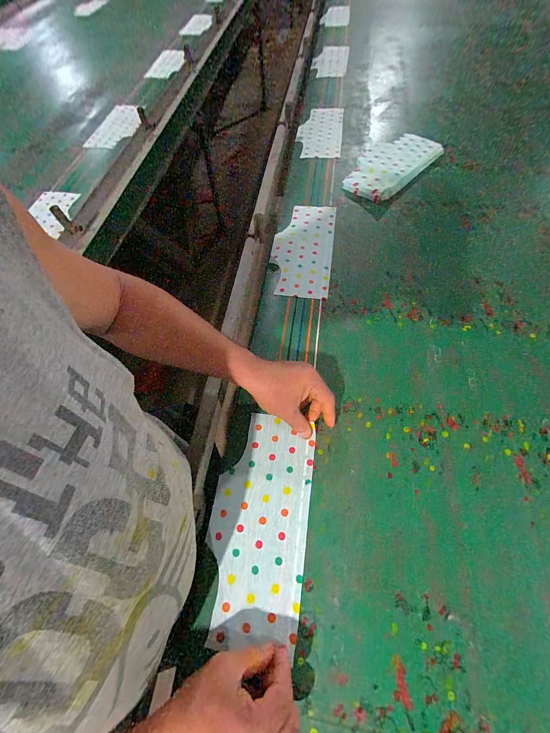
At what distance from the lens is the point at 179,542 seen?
0.294 meters

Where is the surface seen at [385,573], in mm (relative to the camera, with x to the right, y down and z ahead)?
(140, 263, 359)

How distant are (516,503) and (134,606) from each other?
47.3 cm

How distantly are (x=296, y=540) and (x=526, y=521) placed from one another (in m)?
0.310

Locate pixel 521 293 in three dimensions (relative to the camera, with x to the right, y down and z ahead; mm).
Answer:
(469, -139, 538)

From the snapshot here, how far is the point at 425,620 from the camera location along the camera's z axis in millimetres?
335

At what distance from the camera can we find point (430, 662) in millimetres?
318

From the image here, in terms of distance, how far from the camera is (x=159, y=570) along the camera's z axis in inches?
10.23

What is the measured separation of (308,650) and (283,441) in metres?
0.239

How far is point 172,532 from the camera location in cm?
28.5

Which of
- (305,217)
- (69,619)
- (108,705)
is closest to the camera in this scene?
(69,619)

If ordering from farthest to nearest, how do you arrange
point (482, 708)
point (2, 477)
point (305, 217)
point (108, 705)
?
point (305, 217)
point (482, 708)
point (108, 705)
point (2, 477)

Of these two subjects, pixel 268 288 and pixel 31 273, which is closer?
pixel 31 273

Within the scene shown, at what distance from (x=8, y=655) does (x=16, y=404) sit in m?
0.149

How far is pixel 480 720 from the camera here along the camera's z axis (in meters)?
0.294

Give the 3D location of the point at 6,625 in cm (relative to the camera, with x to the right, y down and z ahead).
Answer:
(-15.9, 15.4, 16.8)

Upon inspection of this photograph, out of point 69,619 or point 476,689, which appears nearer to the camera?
point 69,619

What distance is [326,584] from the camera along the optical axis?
354mm

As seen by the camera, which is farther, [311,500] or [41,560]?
[311,500]

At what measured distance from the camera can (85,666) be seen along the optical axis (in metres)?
0.207

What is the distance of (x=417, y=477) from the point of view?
40.6 centimetres

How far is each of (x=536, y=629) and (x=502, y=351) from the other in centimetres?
38.5

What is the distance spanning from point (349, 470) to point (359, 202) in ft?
2.200
